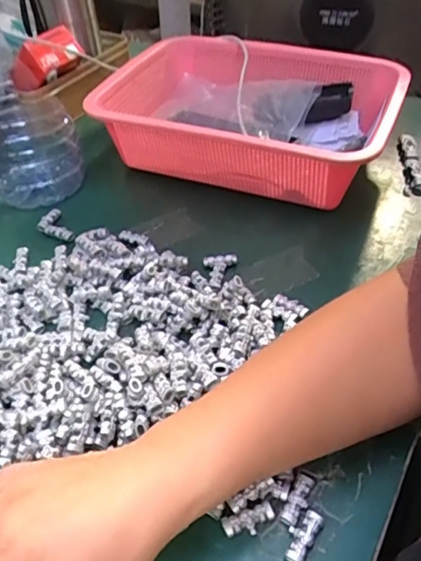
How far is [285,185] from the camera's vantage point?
0.485m

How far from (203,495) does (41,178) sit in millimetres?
389

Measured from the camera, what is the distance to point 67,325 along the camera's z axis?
397 millimetres

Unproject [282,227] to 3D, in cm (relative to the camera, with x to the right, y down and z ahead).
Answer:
(7.0, -5.1, 49.5)

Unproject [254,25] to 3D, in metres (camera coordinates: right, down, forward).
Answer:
(0.060, -0.349, 0.708)

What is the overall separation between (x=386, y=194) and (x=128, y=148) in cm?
26.9

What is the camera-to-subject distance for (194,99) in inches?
23.77

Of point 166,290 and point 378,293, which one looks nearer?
point 378,293

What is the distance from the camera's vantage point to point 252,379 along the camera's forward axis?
28.0cm

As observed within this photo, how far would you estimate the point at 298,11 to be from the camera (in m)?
0.639

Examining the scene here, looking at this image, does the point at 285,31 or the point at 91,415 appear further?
the point at 285,31

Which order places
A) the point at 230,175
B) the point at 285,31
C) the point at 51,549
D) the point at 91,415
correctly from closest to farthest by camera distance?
the point at 51,549
the point at 91,415
the point at 230,175
the point at 285,31

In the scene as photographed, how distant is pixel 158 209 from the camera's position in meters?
0.528

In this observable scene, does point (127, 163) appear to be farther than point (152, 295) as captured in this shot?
Yes

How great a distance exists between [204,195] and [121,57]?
28.0cm

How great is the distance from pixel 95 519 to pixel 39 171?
0.384 m

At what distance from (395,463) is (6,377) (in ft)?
0.855

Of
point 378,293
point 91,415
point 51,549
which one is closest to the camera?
point 51,549

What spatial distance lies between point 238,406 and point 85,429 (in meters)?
0.119

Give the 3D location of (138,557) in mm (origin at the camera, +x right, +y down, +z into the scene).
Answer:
(-34, 129, 238)

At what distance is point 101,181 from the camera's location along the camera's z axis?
1.865ft

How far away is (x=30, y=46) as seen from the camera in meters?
0.564

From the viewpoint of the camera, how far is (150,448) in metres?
0.261
